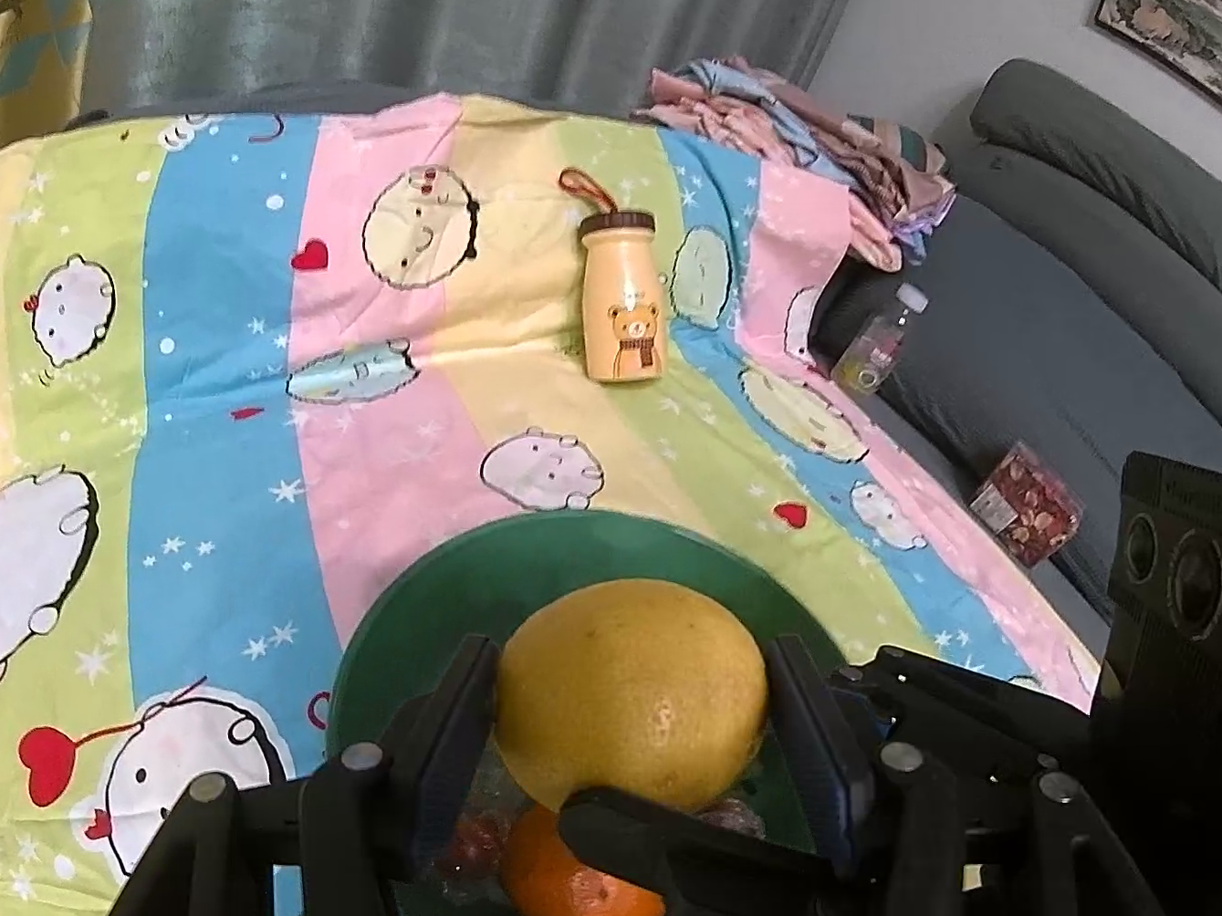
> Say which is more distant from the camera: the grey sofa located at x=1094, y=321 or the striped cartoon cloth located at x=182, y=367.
the grey sofa
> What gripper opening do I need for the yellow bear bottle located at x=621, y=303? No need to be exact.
about 6cm
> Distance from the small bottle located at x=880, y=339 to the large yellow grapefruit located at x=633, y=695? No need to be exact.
about 67cm
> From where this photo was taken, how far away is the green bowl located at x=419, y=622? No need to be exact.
about 20cm
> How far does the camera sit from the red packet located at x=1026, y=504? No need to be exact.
about 52cm
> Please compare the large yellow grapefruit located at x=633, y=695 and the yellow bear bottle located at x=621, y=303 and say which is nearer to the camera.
the large yellow grapefruit
